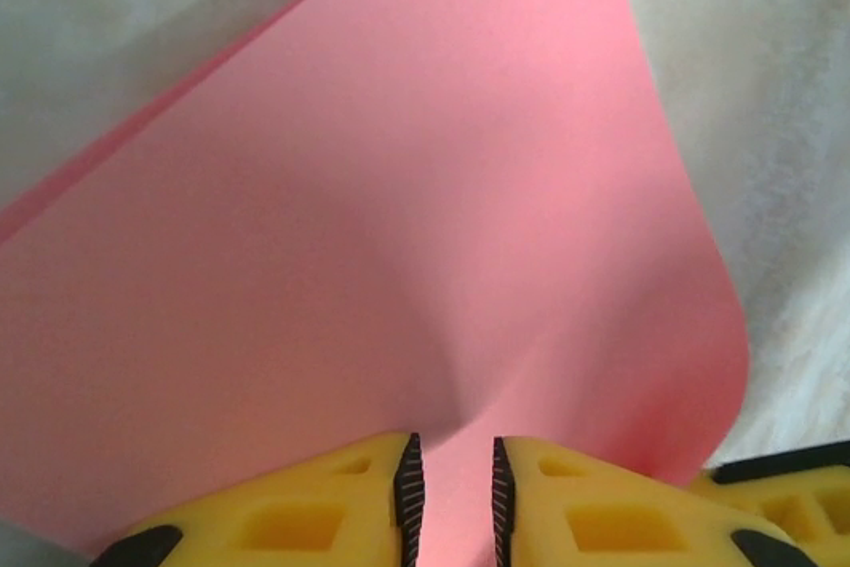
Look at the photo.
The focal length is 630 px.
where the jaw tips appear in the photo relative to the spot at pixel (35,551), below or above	Above.
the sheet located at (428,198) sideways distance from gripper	0.4 cm left.
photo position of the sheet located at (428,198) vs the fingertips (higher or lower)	Higher.
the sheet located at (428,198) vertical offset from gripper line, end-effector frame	4.0 cm up.
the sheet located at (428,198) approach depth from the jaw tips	0.7 cm.
